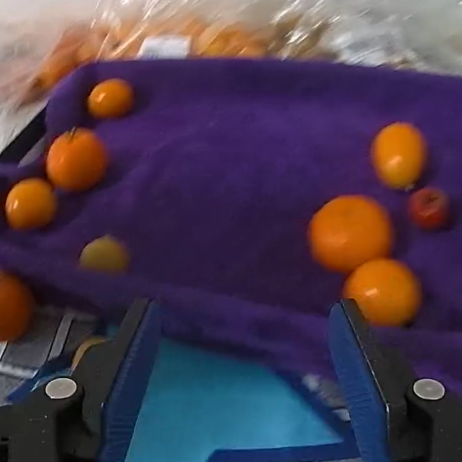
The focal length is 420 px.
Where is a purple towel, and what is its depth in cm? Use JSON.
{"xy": [237, 159], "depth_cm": 27.5}
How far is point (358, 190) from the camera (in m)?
0.242
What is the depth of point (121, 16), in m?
0.374
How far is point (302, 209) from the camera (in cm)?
23.7
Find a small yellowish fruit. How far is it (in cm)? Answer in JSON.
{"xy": [104, 253], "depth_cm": 20.1}
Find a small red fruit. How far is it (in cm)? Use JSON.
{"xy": [430, 207], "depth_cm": 20.4}
